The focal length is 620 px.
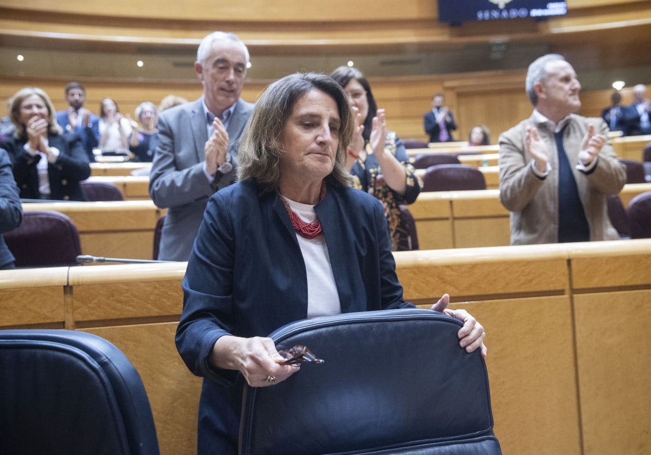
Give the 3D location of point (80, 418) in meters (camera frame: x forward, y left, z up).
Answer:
(0.63, 0.25, -0.19)

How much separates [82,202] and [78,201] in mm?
268

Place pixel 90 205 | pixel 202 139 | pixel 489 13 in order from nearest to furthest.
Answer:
pixel 202 139 → pixel 90 205 → pixel 489 13

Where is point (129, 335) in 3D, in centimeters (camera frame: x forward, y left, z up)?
(126, 40, -22)

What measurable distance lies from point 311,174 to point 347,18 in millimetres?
8163

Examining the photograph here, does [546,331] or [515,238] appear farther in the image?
[515,238]

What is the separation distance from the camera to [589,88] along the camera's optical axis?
10570 millimetres

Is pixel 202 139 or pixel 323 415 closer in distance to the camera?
pixel 323 415

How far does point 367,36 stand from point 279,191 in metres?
8.18

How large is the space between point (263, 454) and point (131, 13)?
8197 mm

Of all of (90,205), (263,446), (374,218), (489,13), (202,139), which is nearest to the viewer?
(263,446)

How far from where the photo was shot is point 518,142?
7.27ft

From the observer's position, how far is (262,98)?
1.16 m

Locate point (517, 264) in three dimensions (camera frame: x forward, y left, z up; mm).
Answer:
(1426, -444, -86)

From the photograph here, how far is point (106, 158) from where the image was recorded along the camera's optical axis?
5.68 m

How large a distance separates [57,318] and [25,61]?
794 centimetres

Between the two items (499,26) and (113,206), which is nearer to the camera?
(113,206)

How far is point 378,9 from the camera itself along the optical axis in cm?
879

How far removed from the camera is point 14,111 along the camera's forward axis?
2.75 m

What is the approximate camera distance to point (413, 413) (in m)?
0.85

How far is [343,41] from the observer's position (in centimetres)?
872

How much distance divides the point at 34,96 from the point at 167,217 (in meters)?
1.25

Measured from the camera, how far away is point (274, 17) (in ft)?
28.0
